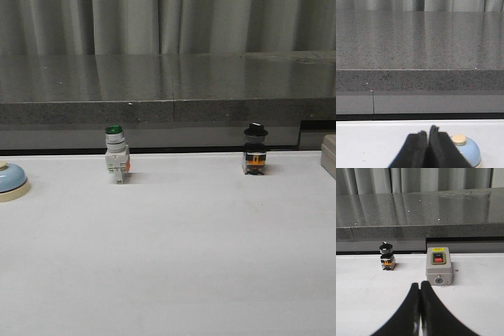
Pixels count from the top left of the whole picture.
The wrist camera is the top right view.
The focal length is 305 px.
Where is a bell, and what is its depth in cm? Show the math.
Location: (469, 149)
Opposite edges: (457, 134), (480, 162)
Size in pixels = sqrt((480 - 457)^2 + (162 - 134)^2) = 36 px
Physical size ≈ 4.9 cm
Depth = focal length * physical size / size in pixels = 305 * 4.9 / 36 = 41.5 cm
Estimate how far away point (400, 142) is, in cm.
48.0
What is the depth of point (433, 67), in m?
0.520
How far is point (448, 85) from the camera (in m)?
0.522
